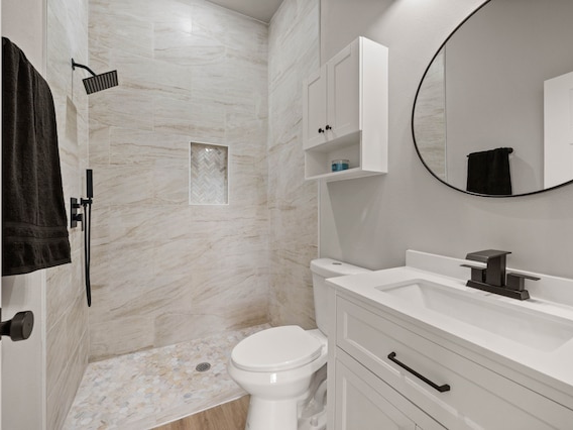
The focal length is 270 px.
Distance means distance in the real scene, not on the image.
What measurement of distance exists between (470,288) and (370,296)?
368mm

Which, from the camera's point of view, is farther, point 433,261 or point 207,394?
point 207,394

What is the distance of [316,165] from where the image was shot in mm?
1685

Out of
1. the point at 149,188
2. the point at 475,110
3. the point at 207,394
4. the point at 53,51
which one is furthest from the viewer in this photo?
the point at 149,188

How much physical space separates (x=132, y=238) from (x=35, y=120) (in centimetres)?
131

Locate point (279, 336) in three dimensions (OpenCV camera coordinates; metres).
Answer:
(-0.04, 0.64, 1.41)

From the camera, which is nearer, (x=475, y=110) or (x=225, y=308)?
(x=475, y=110)

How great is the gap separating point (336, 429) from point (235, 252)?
67.7 inches

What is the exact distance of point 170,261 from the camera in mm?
2213

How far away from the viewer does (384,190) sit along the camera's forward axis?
1335mm

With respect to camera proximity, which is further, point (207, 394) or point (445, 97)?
point (207, 394)

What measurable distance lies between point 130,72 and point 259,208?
1504 millimetres

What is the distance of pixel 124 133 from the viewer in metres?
2.04

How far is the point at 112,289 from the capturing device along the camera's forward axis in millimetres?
2028

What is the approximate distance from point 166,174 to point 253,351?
1.59 metres

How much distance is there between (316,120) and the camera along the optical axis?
1.54 m

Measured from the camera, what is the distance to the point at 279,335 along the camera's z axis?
1.42 meters

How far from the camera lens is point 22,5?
3.19 ft

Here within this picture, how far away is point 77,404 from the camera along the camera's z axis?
5.21 ft

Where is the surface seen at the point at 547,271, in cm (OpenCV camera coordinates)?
(77, 17, 79)

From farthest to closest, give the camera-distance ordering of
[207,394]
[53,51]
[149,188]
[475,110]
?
[149,188] > [207,394] > [53,51] > [475,110]

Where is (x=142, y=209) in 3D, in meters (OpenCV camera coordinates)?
(-1.14, -0.04, 2.11)

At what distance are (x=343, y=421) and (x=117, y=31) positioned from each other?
2786 mm
